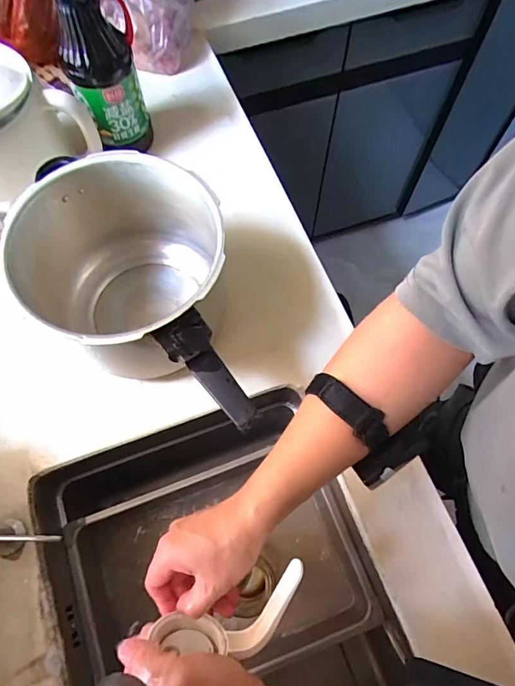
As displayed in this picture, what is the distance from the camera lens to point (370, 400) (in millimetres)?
315

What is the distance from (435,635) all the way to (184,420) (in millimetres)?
378

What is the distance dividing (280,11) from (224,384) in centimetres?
81.4

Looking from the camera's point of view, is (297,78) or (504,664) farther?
(297,78)

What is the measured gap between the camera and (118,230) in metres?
0.572

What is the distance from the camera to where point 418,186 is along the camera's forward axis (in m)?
1.594

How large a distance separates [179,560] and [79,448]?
24.5 cm

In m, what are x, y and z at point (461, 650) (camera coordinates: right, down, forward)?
(0.218, 0.332, 0.393)

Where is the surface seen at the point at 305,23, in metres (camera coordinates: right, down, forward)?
(0.096, -0.626, 0.891)

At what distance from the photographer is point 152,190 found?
1.726ft

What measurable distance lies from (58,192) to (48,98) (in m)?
0.160

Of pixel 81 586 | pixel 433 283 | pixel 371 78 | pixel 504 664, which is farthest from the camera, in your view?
pixel 371 78

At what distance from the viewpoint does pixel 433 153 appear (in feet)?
4.779

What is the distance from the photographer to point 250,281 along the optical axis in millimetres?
574

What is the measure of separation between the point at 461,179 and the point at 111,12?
135.0 centimetres

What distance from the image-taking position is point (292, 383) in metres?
0.539

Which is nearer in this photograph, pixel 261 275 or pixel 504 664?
pixel 504 664

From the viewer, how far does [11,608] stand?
42.0 centimetres

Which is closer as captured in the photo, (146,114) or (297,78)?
(146,114)

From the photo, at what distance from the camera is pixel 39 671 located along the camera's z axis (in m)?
0.396

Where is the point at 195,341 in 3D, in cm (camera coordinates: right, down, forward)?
(-6.3, 0.3, 41.5)

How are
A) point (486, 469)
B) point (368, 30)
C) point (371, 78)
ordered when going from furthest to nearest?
point (371, 78) > point (368, 30) > point (486, 469)

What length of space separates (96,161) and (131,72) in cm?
20.6
